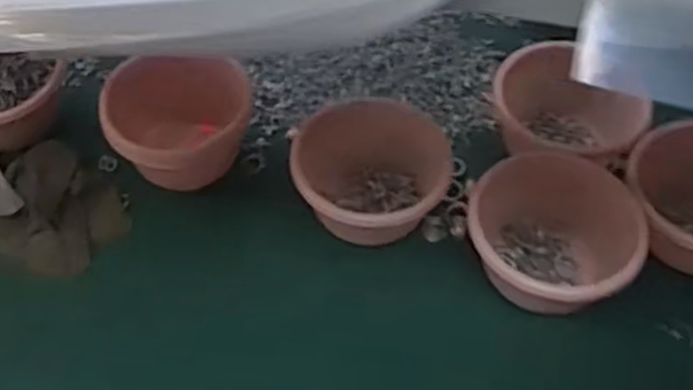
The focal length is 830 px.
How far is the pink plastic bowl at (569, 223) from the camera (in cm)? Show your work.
Opposite edges: (468, 233), (648, 233)
Actual size ≈ 16.7 cm
Apparent size = 648 - 468 = 180 px
Depth = focal length × actual size / apparent size = 830 × 16.7 / 180 = 77.0 cm
